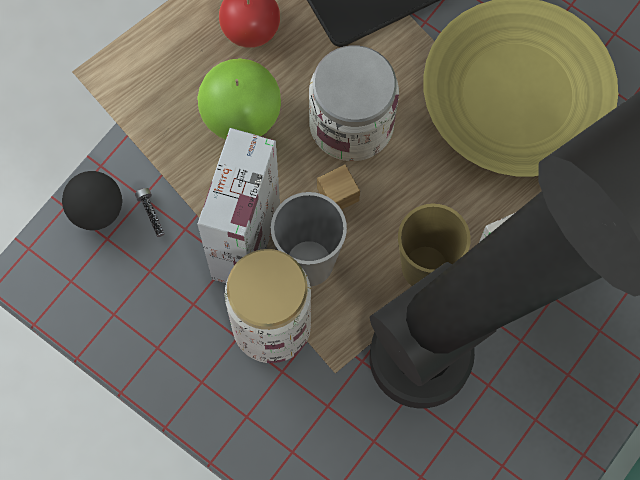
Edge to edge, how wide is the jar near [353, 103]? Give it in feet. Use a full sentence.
To grasp the jar near [353, 103], the gripper must open about 0.3 feet.

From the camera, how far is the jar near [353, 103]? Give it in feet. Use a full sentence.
The estimated depth of the jar near [353, 103] from the camera is 4.0 feet.

